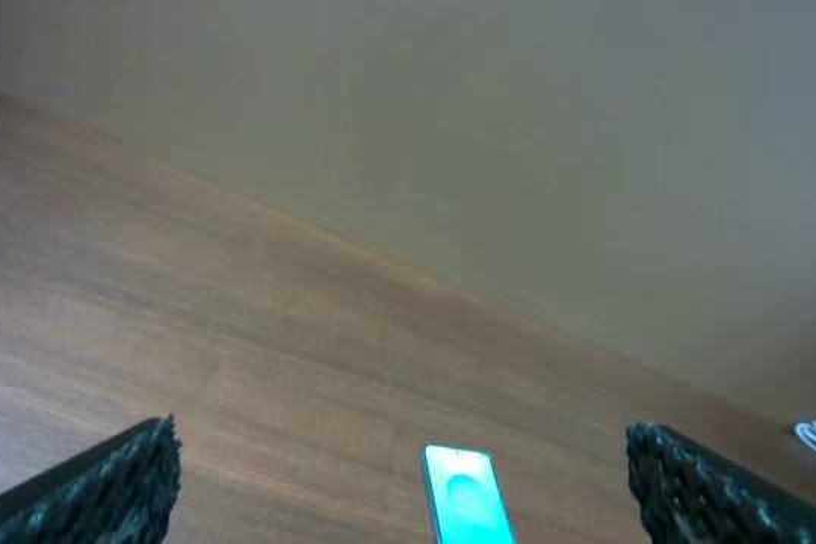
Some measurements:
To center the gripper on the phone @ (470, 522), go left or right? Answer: right
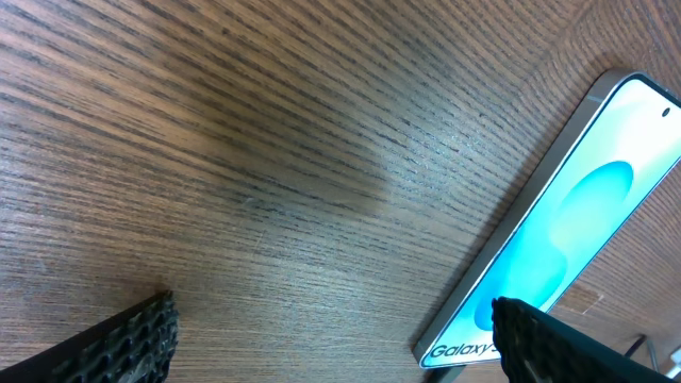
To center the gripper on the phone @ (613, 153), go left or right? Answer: right
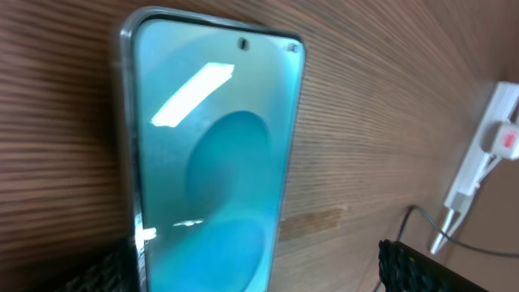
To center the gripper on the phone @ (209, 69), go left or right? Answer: left
